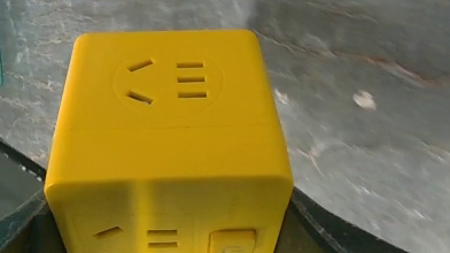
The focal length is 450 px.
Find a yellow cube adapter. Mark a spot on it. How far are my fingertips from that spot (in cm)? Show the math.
Where the fingertips would meet: pixel (173, 183), depth ≈ 14.9 cm
Yellow cube adapter: pixel (170, 183), depth ≈ 10.3 cm
Forward = object depth - fingertip depth = 10.3 - 14.9 = -4.6 cm
Right of the fingertips ≈ 0.0 cm
Down from the fingertips ≈ -0.6 cm
Total distance = √(forward² + right² + down²) = √((-4.6)² + 0.0² + (-0.6)²) = 4.6 cm
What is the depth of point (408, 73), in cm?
16.0
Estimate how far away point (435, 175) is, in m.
0.168
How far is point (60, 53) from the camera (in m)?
0.276
